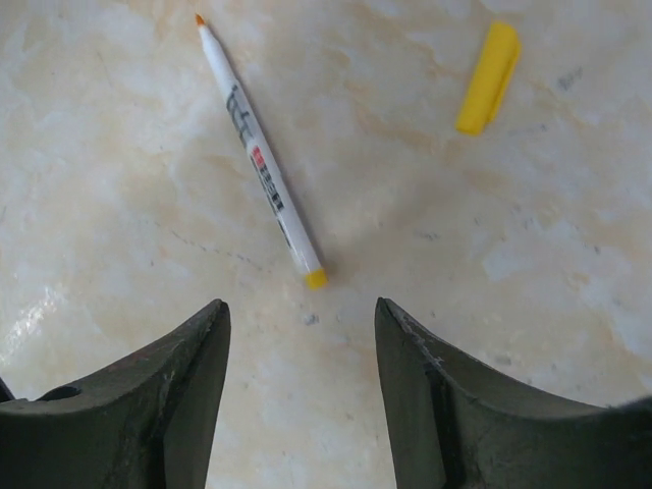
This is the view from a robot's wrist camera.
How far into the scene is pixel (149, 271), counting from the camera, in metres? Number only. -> 0.217
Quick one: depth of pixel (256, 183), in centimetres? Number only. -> 20.3
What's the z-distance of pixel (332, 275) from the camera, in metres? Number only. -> 0.198
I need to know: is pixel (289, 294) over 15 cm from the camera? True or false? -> True
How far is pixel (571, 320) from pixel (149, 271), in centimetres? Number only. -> 19.2
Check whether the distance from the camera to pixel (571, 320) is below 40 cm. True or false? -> True
